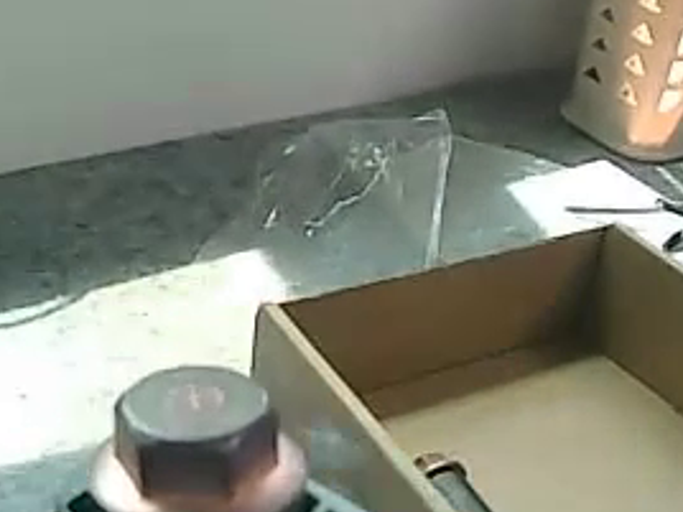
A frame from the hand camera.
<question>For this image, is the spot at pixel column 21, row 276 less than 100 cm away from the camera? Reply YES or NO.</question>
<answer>YES</answer>
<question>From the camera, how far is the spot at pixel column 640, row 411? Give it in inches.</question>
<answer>16.6 in</answer>
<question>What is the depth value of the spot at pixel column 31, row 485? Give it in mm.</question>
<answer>350 mm</answer>
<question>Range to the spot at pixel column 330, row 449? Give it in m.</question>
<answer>0.337 m</answer>
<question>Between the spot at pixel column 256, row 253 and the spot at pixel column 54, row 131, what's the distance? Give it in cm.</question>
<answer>12.0 cm</answer>
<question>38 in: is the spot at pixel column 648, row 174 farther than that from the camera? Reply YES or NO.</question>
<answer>NO</answer>
